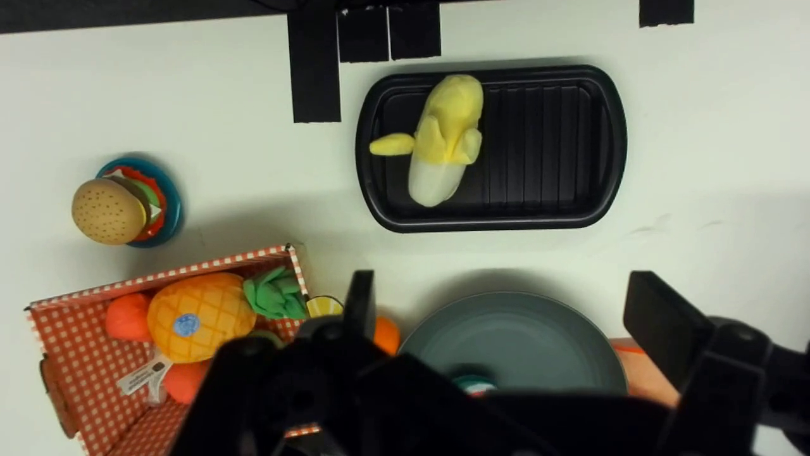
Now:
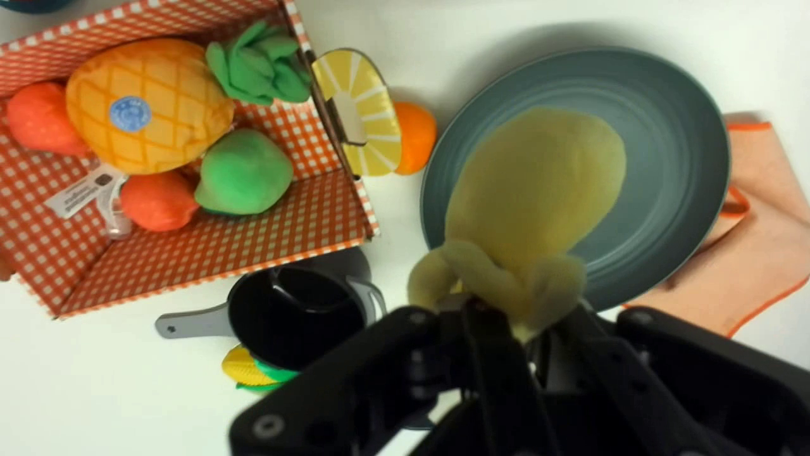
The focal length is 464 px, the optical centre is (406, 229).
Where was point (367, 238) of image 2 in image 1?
hidden
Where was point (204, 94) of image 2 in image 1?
[237, 310]
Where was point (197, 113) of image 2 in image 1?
[230, 323]
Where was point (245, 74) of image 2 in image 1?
[266, 300]
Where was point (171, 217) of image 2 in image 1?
[196, 392]
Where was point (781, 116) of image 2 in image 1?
hidden
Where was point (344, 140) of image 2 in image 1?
hidden
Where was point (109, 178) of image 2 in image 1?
[162, 366]
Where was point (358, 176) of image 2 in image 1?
hidden
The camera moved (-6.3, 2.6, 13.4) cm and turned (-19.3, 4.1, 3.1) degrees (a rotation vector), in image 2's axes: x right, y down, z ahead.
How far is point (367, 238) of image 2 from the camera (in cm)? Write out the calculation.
Same point in image 1: hidden, so can't triangulate
Depth ≈ 33.2 cm
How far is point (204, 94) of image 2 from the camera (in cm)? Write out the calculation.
Same point in image 1: (237, 310)
Lens distortion: small
Corrected for the turn = (237, 310) rotated by (19.3, -4.1, -3.1) degrees = (200, 163)
Shift in y = 163 − 94 = 69 px
Pixels from centre = 163 − 229 = -66 px
Depth = (focal length × move down − pixels from centre × move ahead) / shift = (464 × 2.6 − (-66) × 13.4) / 69 = (1206.4 − (-884.4)) / 69 = 2090.8 / 69 = 30.3 cm
